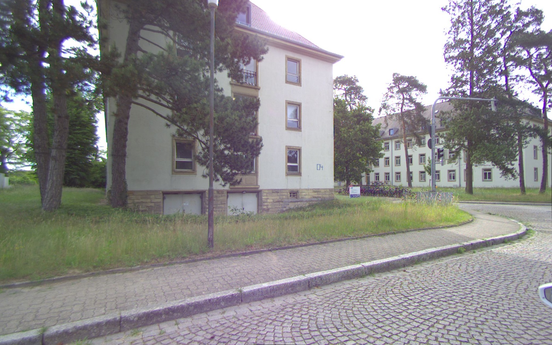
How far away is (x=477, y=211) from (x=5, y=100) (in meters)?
19.2

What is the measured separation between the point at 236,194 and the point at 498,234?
1536 centimetres

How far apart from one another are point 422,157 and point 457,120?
1343 inches

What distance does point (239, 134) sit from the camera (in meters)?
12.7

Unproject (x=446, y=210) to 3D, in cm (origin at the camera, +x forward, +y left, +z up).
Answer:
(1099, -653, -134)

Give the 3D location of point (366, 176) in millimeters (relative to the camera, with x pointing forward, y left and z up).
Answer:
(78522, -24688, -537)

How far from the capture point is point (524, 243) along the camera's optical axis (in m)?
7.50

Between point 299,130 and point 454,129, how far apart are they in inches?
709

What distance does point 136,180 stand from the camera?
54.7 feet

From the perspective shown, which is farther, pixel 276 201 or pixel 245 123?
pixel 276 201

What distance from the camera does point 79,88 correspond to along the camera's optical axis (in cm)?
748

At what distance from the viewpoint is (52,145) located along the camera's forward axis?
10.7 m

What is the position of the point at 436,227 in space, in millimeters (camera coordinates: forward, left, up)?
(8796, -4918, -1570)

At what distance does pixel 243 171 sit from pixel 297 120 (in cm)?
1197

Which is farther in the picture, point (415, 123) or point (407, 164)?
point (407, 164)

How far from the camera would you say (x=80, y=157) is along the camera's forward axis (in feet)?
143

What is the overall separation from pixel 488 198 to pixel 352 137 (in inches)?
605

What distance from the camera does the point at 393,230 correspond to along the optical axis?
26.4ft

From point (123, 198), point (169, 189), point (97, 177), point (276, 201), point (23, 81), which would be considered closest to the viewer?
point (23, 81)

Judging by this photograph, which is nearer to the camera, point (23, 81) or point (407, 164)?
point (23, 81)

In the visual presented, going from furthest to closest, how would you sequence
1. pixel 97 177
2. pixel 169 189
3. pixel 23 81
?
1. pixel 97 177
2. pixel 169 189
3. pixel 23 81

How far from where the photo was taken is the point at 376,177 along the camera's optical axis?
2757 inches

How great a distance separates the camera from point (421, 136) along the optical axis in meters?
60.0
